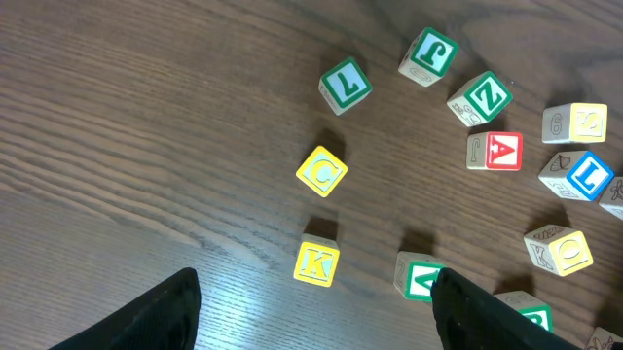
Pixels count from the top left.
<question>If the robot visits the block @ (431, 52) first and then the yellow cube @ (321, 173), which way does it travel between them, right or left?</question>
<answer>Left</answer>
<question>If the arm must approach the block @ (431, 52) from the side without crossing over the yellow cube @ (321, 173) in the image, should it come from the right or left?</question>
<answer>Right</answer>
